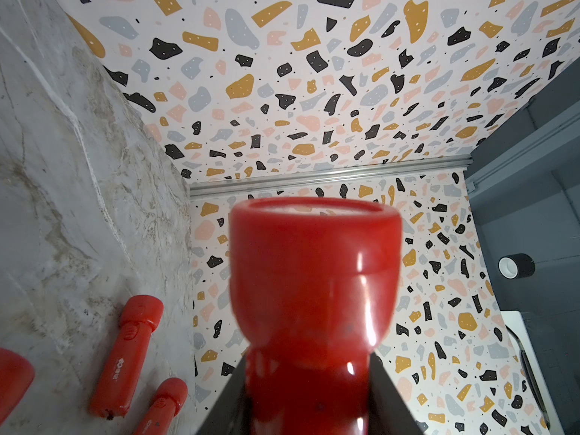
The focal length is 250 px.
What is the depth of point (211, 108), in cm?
50.1
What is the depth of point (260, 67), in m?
0.440
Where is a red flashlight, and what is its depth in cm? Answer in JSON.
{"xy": [143, 310], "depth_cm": 31.9}
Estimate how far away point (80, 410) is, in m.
0.242
